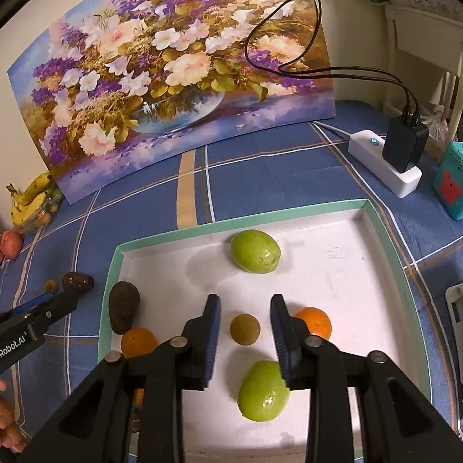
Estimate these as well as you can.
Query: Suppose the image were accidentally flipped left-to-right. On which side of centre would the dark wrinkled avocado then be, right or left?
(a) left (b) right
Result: (b)
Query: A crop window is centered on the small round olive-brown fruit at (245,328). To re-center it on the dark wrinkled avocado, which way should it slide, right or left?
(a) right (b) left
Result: (b)
